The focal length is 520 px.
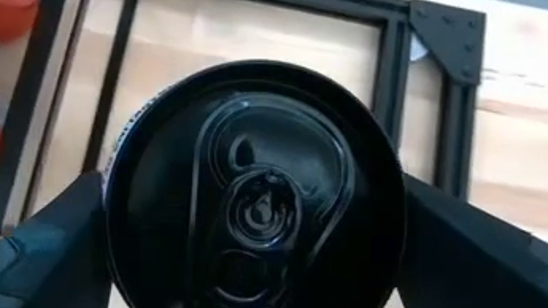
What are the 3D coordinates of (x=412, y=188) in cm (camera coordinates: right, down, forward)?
(2.5, 0.6, 10.0)

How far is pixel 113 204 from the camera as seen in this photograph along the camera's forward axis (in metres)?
0.091

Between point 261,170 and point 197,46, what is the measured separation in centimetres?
33.1

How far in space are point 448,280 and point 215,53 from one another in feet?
1.130

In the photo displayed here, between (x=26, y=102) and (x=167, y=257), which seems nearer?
(x=167, y=257)

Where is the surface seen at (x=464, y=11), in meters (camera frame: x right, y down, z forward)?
(0.149, -0.113, 0.419)

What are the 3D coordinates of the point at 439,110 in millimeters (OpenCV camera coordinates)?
(130, -36, 428)

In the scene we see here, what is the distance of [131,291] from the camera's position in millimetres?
90

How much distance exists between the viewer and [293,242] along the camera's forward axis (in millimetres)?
94

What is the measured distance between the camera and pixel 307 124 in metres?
0.099

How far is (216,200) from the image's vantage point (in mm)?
92

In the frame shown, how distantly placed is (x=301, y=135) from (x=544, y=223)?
387 mm

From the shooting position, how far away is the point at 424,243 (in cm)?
9.2

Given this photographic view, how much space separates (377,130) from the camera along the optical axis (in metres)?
0.099

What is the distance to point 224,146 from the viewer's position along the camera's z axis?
3.74 inches

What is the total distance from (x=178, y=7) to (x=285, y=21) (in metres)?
0.088

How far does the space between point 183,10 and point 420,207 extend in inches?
13.93

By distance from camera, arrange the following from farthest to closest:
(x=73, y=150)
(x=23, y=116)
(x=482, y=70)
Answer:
(x=482, y=70) → (x=73, y=150) → (x=23, y=116)

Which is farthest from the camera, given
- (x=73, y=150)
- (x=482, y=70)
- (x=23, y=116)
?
(x=482, y=70)

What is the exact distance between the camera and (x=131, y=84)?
0.394 metres

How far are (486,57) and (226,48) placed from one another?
0.705ft

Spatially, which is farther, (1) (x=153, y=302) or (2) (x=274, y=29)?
(2) (x=274, y=29)

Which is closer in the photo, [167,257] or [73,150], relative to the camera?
[167,257]
